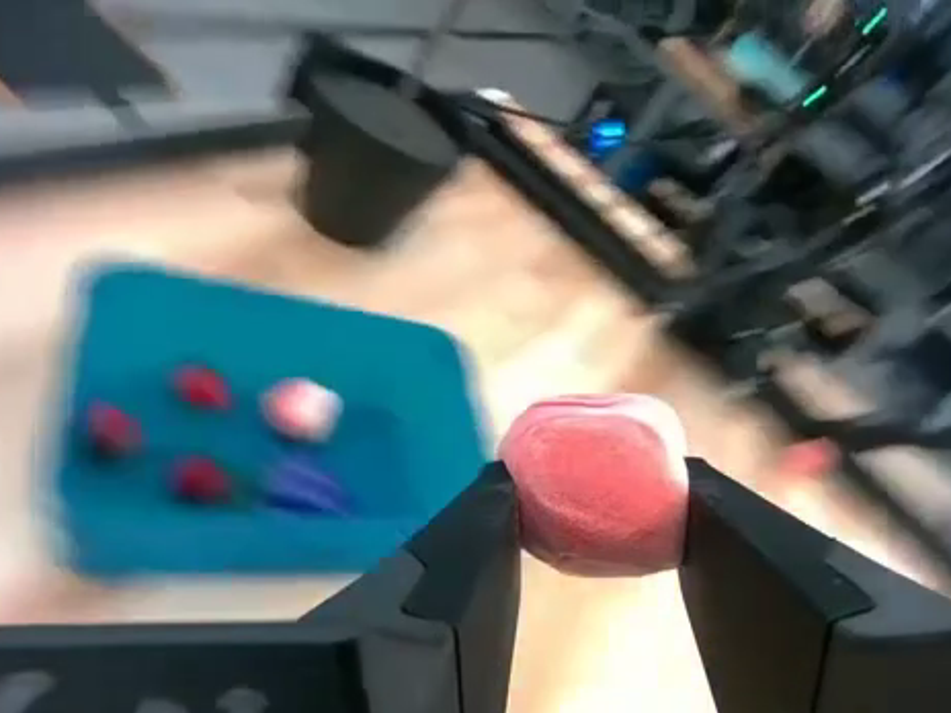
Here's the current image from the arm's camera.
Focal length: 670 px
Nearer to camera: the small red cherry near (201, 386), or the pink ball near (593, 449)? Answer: The pink ball.
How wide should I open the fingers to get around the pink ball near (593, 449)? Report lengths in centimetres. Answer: 2.4 cm.
